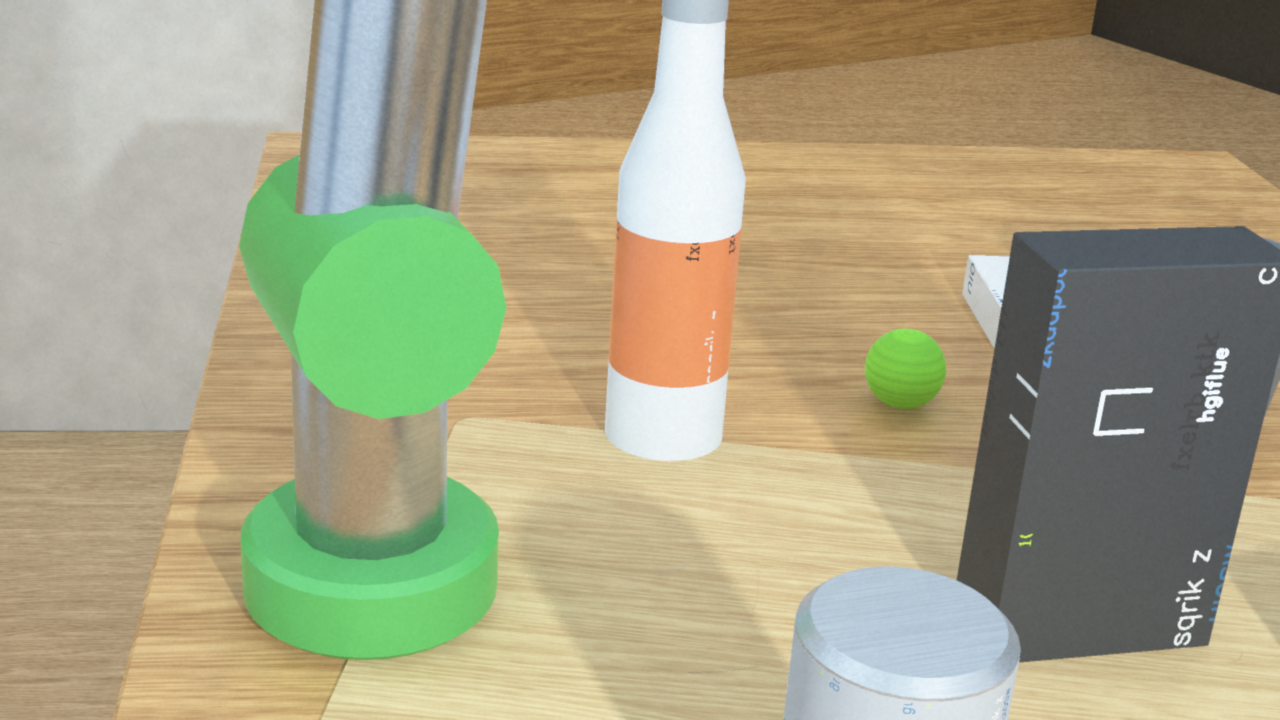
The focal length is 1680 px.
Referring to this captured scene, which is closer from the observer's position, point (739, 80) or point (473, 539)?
point (473, 539)

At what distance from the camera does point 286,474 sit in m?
0.794

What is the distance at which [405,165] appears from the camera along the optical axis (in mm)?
599

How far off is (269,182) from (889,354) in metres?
0.360

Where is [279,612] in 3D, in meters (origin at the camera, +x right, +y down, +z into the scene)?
(-0.142, 0.099, 0.658)

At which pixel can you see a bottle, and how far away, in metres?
(677, 250), 0.779 metres

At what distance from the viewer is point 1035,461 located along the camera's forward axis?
2.113 ft

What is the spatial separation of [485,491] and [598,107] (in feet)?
9.856

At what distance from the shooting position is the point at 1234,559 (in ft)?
2.534

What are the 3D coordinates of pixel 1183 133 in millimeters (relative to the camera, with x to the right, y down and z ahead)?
(1238, -516, 3817)

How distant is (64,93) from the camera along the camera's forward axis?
2.031m

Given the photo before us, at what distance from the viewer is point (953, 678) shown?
0.468 metres

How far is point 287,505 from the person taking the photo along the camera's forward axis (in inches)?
27.46

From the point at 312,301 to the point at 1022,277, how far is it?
266 mm

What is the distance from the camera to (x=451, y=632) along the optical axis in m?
0.669

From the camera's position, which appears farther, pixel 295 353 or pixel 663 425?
pixel 663 425

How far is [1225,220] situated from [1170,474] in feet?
1.986

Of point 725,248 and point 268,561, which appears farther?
point 725,248
